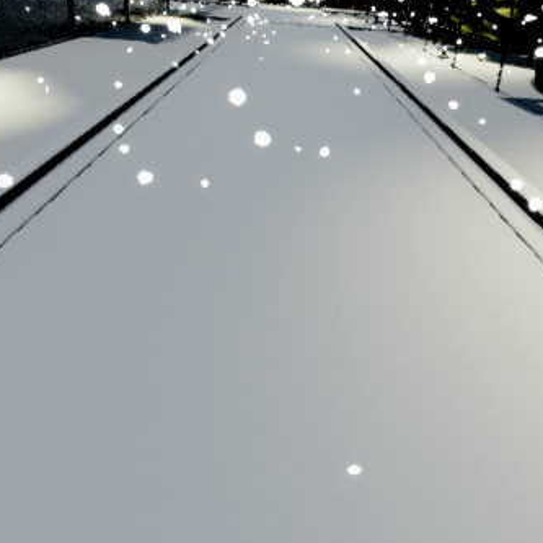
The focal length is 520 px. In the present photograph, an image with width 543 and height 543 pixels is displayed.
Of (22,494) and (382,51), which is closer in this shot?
(22,494)

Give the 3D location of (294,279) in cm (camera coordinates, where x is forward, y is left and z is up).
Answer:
(593, -29, -6)

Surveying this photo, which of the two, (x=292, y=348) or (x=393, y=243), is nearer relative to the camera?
(x=292, y=348)

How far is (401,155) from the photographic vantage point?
10038mm

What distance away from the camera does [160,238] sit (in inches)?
266

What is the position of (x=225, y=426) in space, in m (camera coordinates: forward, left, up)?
(4.15, 0.30, -1.11)

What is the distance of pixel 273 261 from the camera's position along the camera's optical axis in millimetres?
6273

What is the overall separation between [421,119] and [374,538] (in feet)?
36.2

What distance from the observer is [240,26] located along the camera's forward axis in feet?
108

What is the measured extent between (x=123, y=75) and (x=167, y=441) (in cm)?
1569

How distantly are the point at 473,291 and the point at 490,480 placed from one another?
252 cm

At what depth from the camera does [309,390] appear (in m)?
4.44

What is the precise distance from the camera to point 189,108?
41.9ft

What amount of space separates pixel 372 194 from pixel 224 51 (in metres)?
16.7

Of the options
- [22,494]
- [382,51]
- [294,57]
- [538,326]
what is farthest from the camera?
[382,51]

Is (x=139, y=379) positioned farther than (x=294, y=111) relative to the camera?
No

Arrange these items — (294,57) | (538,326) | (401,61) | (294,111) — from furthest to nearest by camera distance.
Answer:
(401,61) → (294,57) → (294,111) → (538,326)

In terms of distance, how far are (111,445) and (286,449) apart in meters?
1.21

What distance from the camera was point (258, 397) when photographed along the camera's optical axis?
438cm

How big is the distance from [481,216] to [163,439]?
5.61m

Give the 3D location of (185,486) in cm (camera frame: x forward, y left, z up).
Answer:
(371, 52, -136)

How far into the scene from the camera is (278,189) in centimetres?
825

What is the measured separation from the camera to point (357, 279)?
5.94 meters
